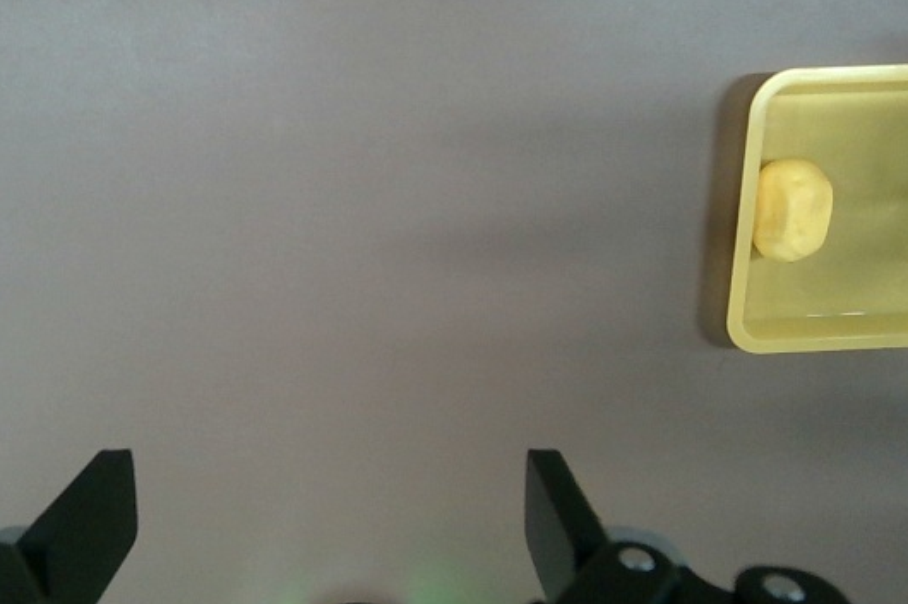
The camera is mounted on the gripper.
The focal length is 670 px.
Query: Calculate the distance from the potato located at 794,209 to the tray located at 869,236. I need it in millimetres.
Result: 113 millimetres
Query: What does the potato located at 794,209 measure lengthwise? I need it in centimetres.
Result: 9.2 centimetres
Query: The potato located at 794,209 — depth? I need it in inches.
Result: 22.5 inches
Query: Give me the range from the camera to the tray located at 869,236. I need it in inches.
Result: 24.3 inches
